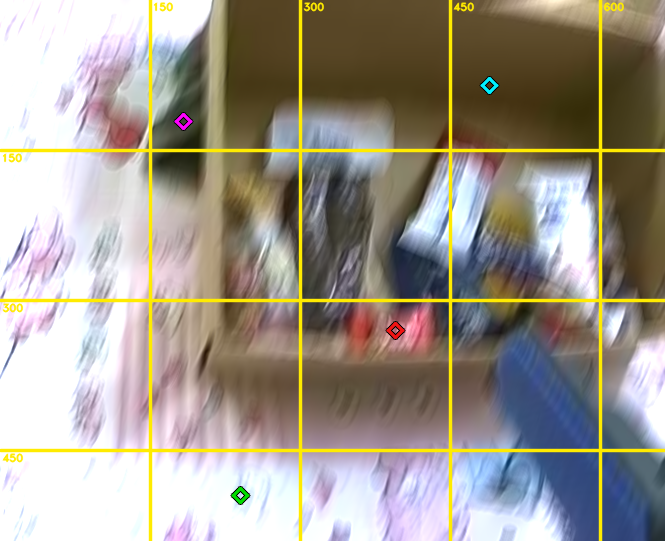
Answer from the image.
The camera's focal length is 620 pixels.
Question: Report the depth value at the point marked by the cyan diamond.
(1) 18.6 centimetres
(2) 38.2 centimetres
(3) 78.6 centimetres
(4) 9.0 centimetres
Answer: (2) 38.2 centimetres

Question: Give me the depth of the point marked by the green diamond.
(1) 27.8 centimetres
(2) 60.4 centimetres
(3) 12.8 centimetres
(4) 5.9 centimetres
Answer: (1) 27.8 centimetres

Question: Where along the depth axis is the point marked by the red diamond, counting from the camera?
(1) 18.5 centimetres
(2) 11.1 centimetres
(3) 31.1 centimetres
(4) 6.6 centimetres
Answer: (3) 31.1 centimetres

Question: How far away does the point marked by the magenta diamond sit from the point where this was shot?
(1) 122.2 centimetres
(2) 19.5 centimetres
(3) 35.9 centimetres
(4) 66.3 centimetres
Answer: (3) 35.9 centimetres

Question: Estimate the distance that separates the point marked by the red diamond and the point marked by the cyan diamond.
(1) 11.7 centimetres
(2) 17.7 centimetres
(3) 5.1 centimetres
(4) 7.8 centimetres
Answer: (2) 17.7 centimetres

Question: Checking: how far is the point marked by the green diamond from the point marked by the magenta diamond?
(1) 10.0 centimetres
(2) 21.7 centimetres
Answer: (2) 21.7 centimetres

